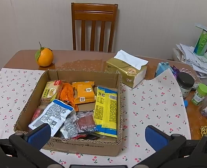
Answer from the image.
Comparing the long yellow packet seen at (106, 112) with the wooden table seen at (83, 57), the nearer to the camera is the long yellow packet.
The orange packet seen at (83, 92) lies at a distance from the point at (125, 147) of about 20.3 centimeters.
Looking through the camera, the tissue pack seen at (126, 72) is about 50.3 centimeters away.
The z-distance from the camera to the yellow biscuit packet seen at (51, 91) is 42.7 centimeters.
